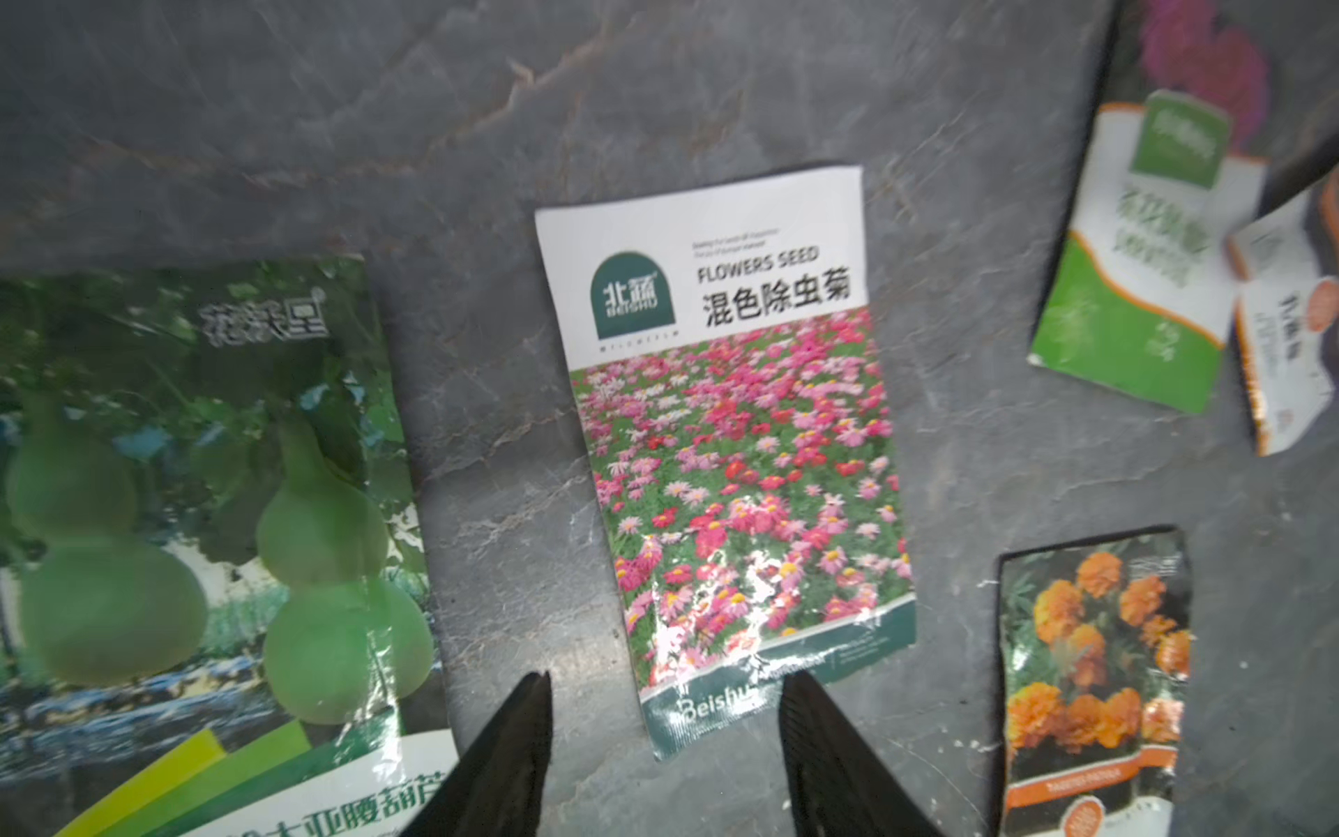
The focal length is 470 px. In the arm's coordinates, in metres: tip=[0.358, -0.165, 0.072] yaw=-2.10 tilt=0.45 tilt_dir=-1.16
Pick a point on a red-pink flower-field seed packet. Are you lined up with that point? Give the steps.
Red-pink flower-field seed packet: pixel (708, 286)
Where the gripper would land: (615, 570)
Offset right in the image ≈ 0.032 m
Offset up in the image ≈ 0.085 m
Image right, in the arm's axes = (cos(yaw), sin(yaw)) = (cos(-2.10), sin(-2.10)) = (-0.505, -0.863)
Image up, in the arm's axes = (-sin(yaw), cos(yaw)) = (0.863, -0.505)
Move = offset right · image right + offset up · image up = 0.032 · (-0.505, -0.863) + 0.085 · (0.863, -0.505) = (0.057, -0.071) m
Goal = tip + move = (0.358, -0.165) + (0.057, -0.071) = (0.415, -0.236) m
Distance to move = √(0.057² + (-0.071)²) = 0.091 m
Lined up (within 0.02 m)? 0.091 ≥ 0.02, so no
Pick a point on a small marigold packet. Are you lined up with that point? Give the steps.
Small marigold packet: pixel (1095, 600)
Where the gripper would land: (615, 570)
Offset right in the image ≈ 0.222 m
Offset up in the image ≈ -0.039 m
Image right, in the arm's axes = (cos(yaw), sin(yaw)) = (cos(-2.10), sin(-2.10)) = (-0.505, -0.863)
Image up, in the arm's axes = (-sin(yaw), cos(yaw)) = (0.863, -0.505)
Move = offset right · image right + offset up · image up = 0.222 · (-0.505, -0.863) + (-0.039) · (0.863, -0.505) = (-0.146, -0.172) m
Goal = tip + move = (0.358, -0.165) + (-0.146, -0.172) = (0.212, -0.337) m
Distance to move = √((-0.146)² + (-0.172)²) = 0.226 m
Lined up (within 0.02 m)? 0.226 ≥ 0.02, so no
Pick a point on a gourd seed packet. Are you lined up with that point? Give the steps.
Gourd seed packet: pixel (220, 687)
Where the gripper would land: (615, 570)
Offset right in the image ≈ -0.108 m
Offset up in the image ≈ -0.019 m
Image right, in the arm's axes = (cos(yaw), sin(yaw)) = (cos(-2.10), sin(-2.10)) = (-0.505, -0.863)
Image up, in the arm's axes = (-sin(yaw), cos(yaw)) = (0.863, -0.505)
Move = offset right · image right + offset up · image up = -0.108 · (-0.505, -0.863) + (-0.019) · (0.863, -0.505) = (0.038, 0.103) m
Goal = tip + move = (0.358, -0.165) + (0.038, 0.103) = (0.396, -0.062) m
Distance to move = √(0.038² + 0.103²) = 0.110 m
Lined up (within 0.02 m)? 0.110 ≥ 0.02, so no
